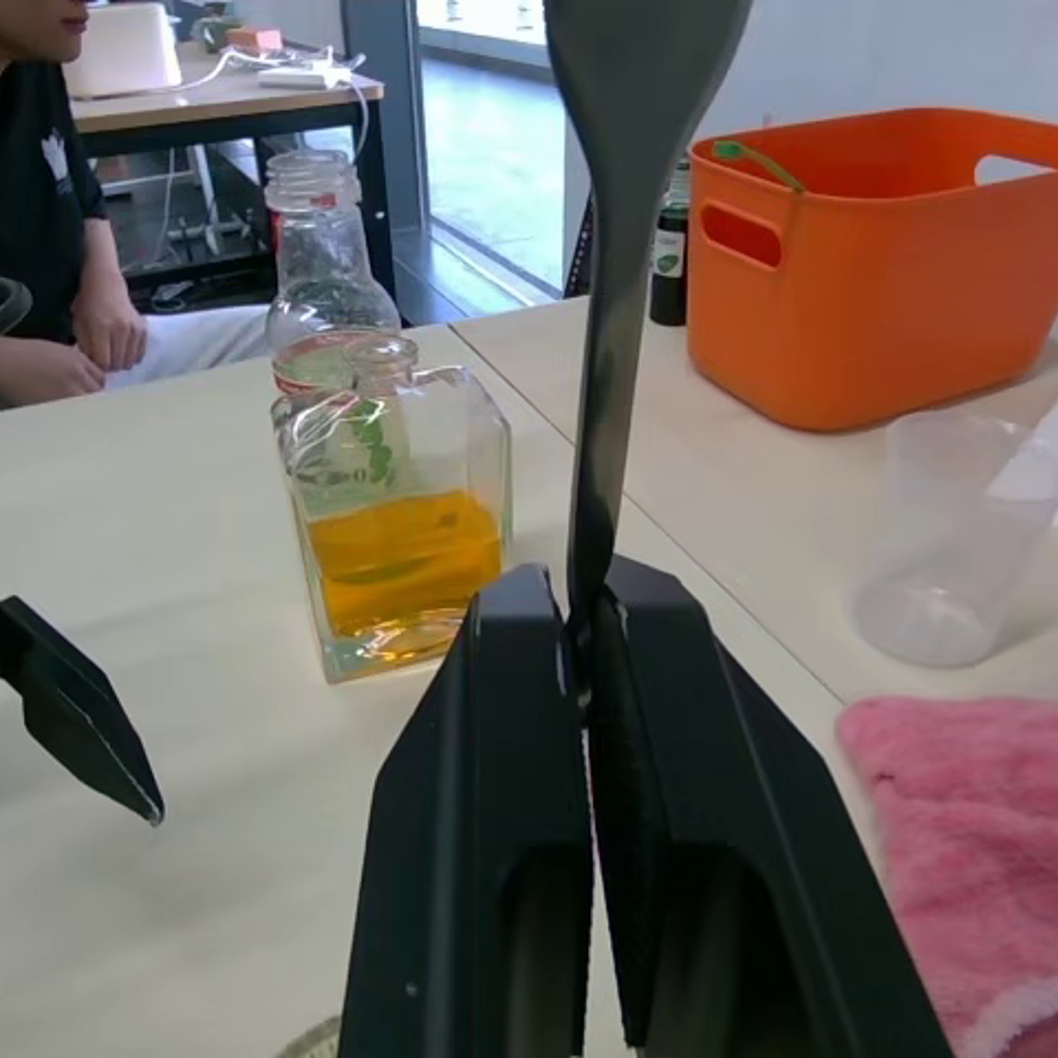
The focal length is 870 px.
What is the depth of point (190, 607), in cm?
42.1
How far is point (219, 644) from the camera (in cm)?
40.1
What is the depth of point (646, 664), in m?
0.071
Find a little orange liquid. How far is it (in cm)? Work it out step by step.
Pixel: (404, 563)
Edge pixels: (325, 597), (501, 559)
Apparent size = sqrt((501 - 325)^2 + (597 - 559)^2) = 180 px
Actual size ≈ 7.6 cm
Depth = focal length * actual size / apparent size = 870 * 7.6 / 180 = 36.7 cm
